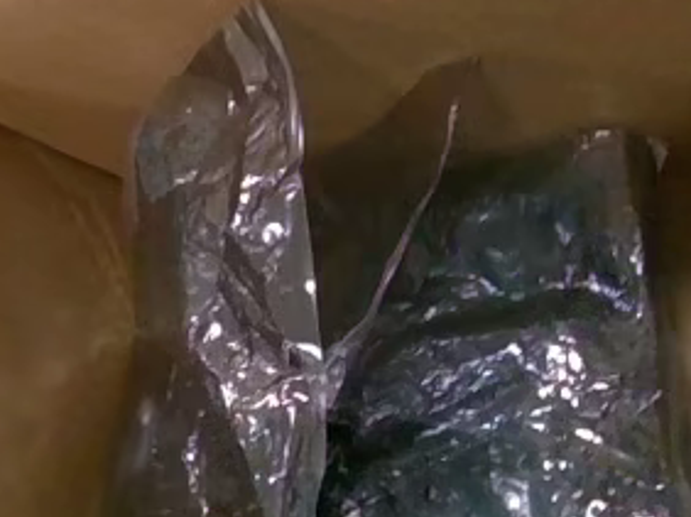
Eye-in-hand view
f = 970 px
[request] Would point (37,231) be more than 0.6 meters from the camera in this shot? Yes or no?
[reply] No.
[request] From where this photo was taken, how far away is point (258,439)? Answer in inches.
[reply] About 7.7 inches from the camera.
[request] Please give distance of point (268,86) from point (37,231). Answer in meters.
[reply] roughly 0.116 meters
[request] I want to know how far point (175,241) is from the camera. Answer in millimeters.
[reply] The depth is 229 millimeters.
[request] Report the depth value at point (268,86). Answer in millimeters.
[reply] 206 millimeters.
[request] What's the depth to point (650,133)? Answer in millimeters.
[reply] Somewhere near 257 millimeters.
